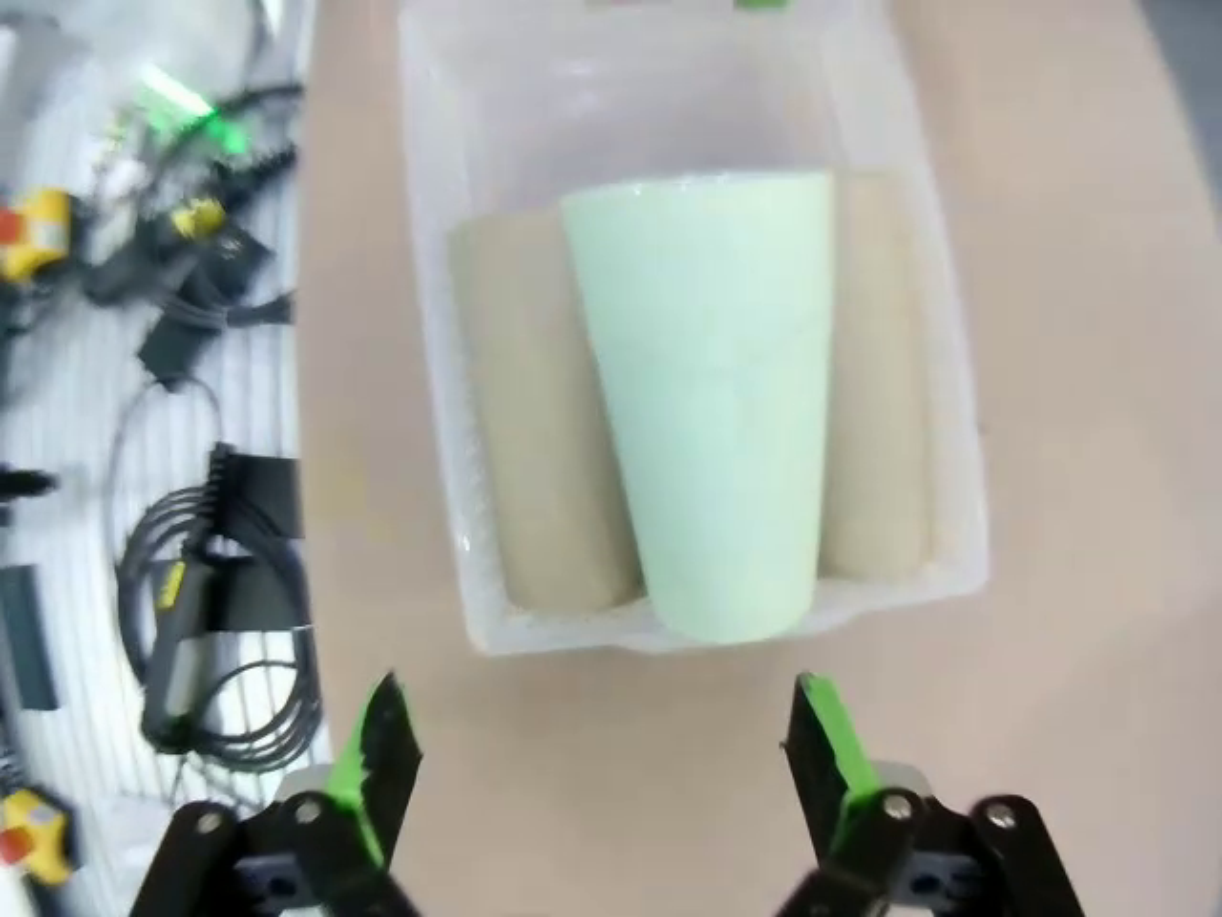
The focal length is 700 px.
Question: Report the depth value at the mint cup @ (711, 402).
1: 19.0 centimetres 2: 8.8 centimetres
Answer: 1

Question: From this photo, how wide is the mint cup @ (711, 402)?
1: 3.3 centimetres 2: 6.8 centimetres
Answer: 2

